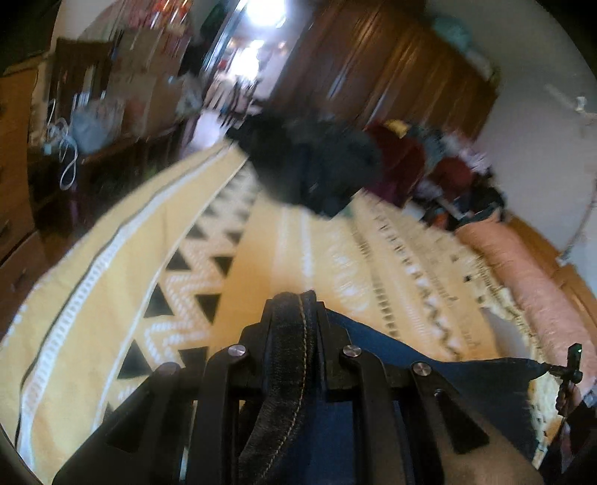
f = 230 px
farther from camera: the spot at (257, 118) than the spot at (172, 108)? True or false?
False
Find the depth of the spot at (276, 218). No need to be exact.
21 inches
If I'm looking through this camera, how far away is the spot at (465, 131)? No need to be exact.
65 inches
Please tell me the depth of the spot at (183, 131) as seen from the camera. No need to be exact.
59 inches
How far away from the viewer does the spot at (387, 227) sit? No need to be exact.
35 inches
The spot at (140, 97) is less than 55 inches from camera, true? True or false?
True
